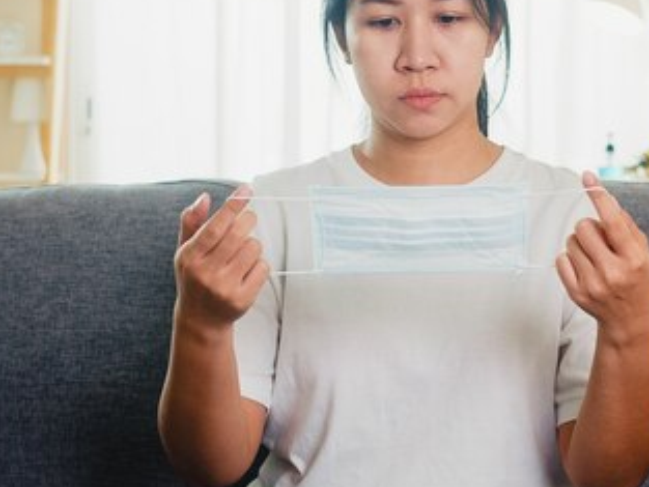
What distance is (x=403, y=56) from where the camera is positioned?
3.92ft

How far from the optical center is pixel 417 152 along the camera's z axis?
1275 millimetres

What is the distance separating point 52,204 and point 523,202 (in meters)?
0.67

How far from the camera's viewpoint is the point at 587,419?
1115 millimetres

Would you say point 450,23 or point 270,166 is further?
point 270,166

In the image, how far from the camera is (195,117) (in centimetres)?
478

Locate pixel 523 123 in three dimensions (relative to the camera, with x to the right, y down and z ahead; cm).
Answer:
(69, -41, 457)

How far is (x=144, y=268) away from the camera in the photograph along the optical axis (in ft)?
4.73

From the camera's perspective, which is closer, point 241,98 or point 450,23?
point 450,23

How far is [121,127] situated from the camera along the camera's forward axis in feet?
15.9

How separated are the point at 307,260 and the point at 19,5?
4.08 metres

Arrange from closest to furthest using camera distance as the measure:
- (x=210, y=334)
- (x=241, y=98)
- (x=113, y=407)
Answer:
1. (x=210, y=334)
2. (x=113, y=407)
3. (x=241, y=98)

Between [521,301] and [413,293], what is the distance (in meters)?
0.10

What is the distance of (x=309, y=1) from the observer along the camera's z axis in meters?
4.75

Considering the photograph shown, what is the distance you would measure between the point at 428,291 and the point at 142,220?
15.2 inches

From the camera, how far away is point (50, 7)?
15.7 feet

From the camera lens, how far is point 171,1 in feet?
15.8

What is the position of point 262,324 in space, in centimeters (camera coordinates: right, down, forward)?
(-6, 7, 124)

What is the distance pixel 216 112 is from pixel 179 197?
3.29m

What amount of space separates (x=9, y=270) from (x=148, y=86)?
3.41 m

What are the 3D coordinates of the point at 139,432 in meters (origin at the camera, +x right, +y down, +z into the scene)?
(-0.19, 0.20, 1.41)

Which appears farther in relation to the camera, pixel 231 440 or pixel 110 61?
pixel 110 61

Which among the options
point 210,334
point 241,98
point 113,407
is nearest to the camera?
point 210,334
